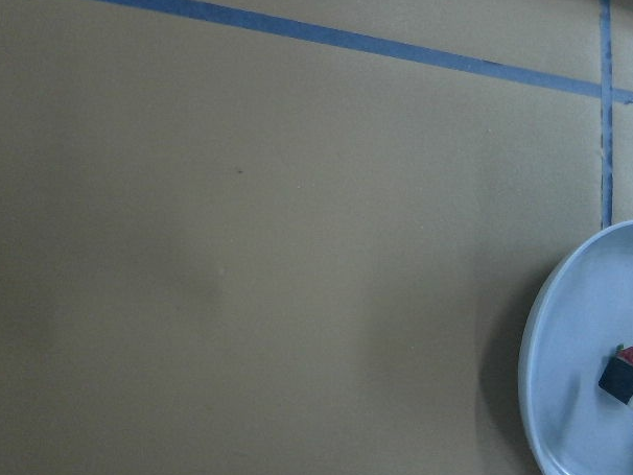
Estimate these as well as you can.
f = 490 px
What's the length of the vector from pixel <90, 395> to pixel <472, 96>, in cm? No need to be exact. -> about 27 cm
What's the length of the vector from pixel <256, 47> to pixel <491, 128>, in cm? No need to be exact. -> about 16 cm
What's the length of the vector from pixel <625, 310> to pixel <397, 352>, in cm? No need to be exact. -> about 17 cm
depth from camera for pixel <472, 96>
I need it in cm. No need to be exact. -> about 31 cm
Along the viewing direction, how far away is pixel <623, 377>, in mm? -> about 308 mm
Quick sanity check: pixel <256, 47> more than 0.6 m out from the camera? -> no
